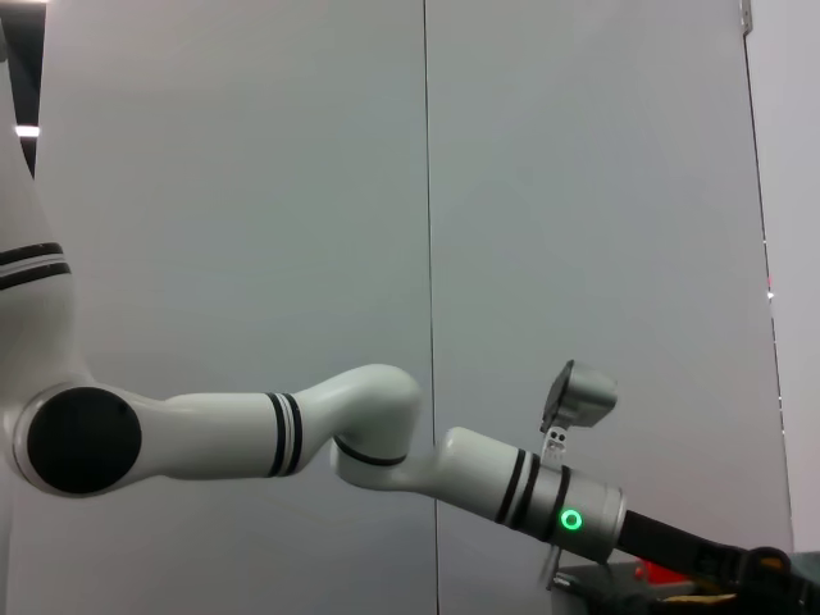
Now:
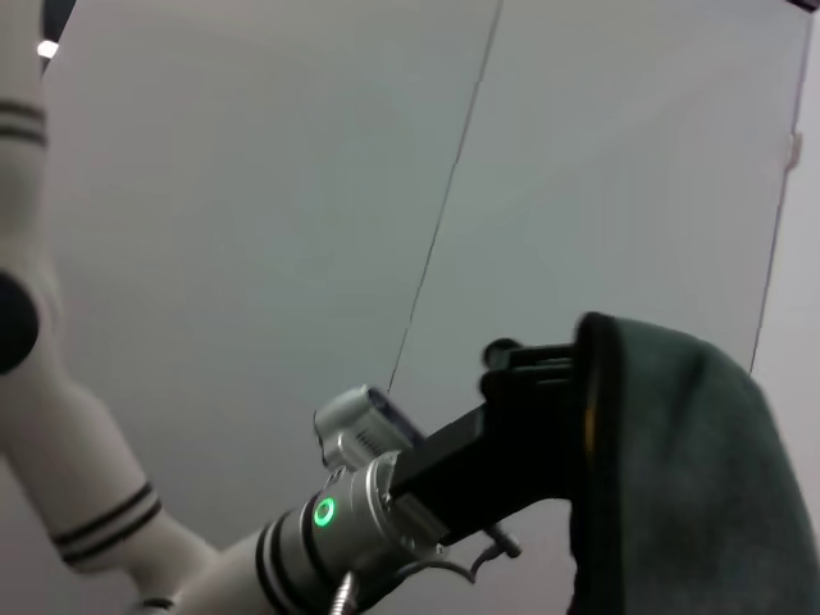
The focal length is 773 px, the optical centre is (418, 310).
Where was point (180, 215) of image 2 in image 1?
[200, 292]
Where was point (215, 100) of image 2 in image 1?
[191, 177]
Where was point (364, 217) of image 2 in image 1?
[361, 229]
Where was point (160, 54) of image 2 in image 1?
[128, 154]
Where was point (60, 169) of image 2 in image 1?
[83, 291]
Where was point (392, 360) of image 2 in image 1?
[433, 348]
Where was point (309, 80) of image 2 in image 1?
[266, 124]
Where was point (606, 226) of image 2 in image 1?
[585, 150]
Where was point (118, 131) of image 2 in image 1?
[119, 238]
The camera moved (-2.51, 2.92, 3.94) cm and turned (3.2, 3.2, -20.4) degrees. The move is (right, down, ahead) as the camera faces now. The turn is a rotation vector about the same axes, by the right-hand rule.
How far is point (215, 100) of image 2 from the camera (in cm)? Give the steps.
Match in image 1: (191, 177)
Lens distortion: small
Corrected for the turn = (191, 177) rotated by (-3.2, -3.2, 20.4) degrees = (201, 140)
Shift in y = 140 - 100 = 40 px
Pixels from centre = 140 - 310 = -170 px
Depth = (focal length × move down - pixels from centre × move ahead) / shift = (773 × 2.92 - (-170) × 3.94) / 40 = (2257.16 - (-669.8)) / 40 = 2926.96 / 40 = 73.2 cm
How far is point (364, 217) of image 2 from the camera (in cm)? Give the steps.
Match in image 1: (361, 229)
Lens distortion: small
Corrected for the turn = (361, 229) rotated by (-3.2, -3.2, 20.4) degrees = (343, 249)
Shift in y = 249 - 217 = 32 px
Pixels from centre = 249 - 310 = -61 px
Depth = (focal length × move down - pixels from centre × move ahead) / shift = (773 × 2.92 - (-61) × 3.94) / 32 = (2257.16 - (-240.34)) / 32 = 2497.5 / 32 = 78.0 cm
